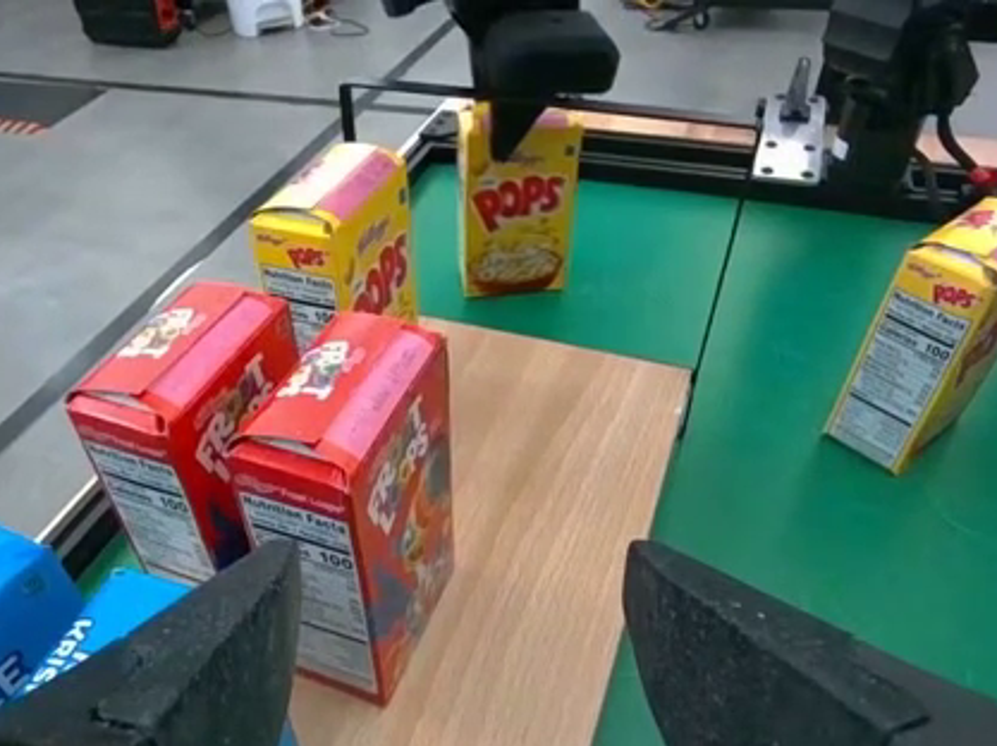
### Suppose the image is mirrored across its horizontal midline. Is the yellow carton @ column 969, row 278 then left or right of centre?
right

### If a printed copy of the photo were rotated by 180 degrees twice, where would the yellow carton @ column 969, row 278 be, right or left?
right

